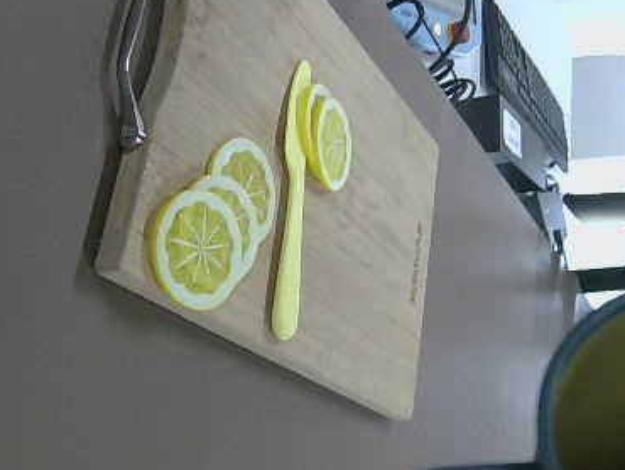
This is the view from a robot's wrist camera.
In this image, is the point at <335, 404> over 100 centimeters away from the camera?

no

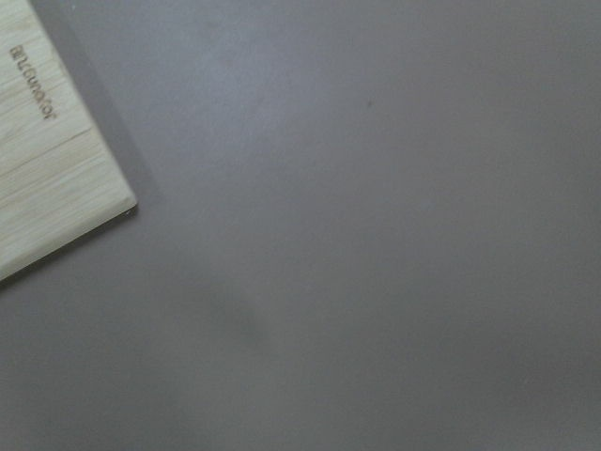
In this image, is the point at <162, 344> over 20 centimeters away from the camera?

yes

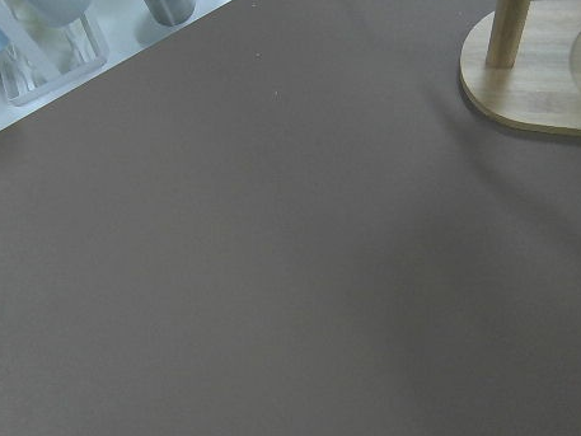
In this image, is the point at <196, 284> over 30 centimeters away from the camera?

yes

